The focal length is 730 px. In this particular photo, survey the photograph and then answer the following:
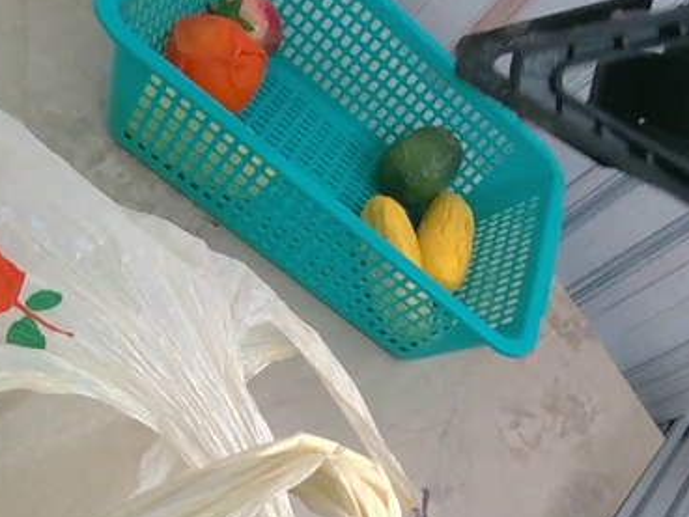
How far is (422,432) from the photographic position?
0.539m

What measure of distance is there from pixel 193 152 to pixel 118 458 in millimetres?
188

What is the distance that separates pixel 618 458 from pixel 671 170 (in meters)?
0.523

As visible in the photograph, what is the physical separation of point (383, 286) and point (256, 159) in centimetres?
11.7

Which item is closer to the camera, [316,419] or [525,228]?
[316,419]

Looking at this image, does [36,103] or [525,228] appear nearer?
[36,103]

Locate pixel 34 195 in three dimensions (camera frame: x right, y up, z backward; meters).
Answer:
(-0.118, 0.024, -0.285)

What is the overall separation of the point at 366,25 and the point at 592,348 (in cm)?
38.9

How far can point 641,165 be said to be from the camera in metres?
0.219

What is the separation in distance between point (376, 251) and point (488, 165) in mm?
259

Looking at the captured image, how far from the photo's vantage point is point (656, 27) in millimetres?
209

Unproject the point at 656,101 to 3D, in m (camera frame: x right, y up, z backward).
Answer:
(0.101, 0.051, -0.234)

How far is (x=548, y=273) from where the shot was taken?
55.0 centimetres

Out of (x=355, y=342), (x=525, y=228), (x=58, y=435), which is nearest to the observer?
(x=58, y=435)

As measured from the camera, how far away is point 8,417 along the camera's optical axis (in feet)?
1.227

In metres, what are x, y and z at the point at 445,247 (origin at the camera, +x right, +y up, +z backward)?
(0.082, 0.008, -0.593)

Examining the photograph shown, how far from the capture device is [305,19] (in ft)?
2.074

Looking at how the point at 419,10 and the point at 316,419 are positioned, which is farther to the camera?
the point at 419,10

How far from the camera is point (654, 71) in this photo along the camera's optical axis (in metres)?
0.234

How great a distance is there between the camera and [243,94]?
536 millimetres

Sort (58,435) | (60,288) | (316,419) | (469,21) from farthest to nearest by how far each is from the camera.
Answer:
(469,21) → (316,419) → (58,435) → (60,288)

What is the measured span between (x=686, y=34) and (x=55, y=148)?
0.395 metres

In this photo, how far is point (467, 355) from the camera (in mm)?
613
